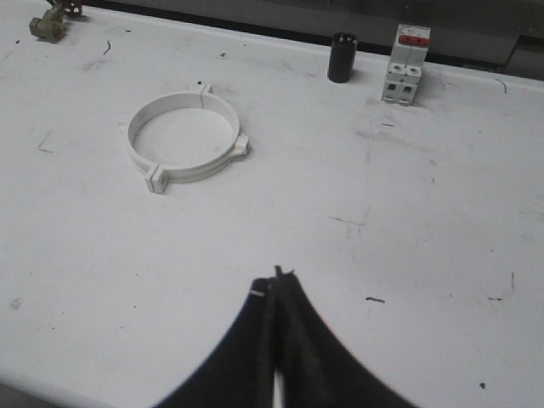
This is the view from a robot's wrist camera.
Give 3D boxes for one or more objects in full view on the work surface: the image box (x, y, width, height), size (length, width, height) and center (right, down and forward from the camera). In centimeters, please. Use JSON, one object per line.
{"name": "white plastic ring", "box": [124, 85, 125, 109], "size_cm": [12.3, 12.2, 1.9], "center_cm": [-9.3, -7.5, 44.9]}

